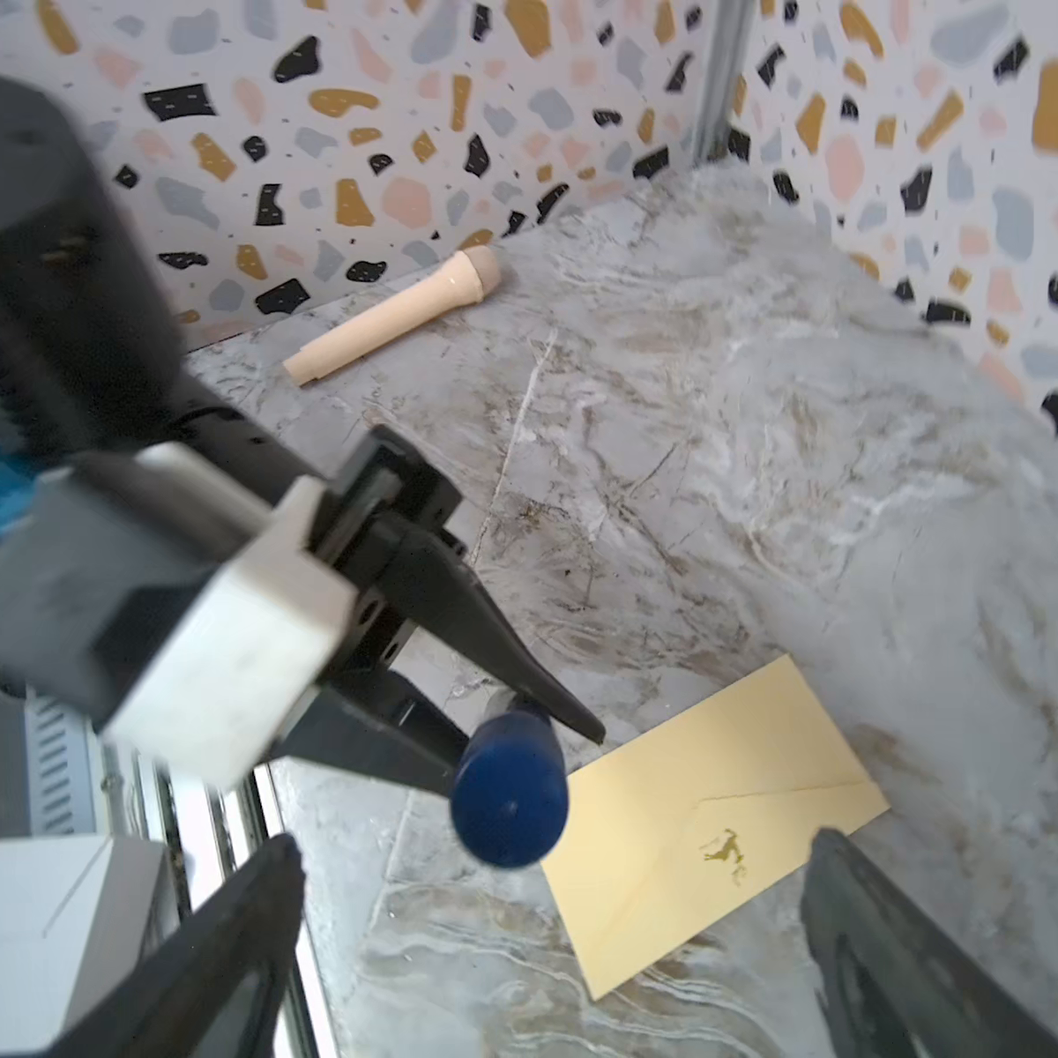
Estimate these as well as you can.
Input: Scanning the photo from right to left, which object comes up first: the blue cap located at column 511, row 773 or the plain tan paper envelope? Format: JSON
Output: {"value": "the plain tan paper envelope"}
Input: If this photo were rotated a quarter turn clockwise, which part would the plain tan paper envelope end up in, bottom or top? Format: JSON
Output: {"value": "bottom"}
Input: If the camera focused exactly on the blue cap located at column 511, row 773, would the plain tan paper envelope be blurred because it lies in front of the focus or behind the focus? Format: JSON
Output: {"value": "behind the focus"}
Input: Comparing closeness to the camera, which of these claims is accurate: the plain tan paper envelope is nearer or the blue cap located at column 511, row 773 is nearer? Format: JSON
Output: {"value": "the blue cap is nearer"}
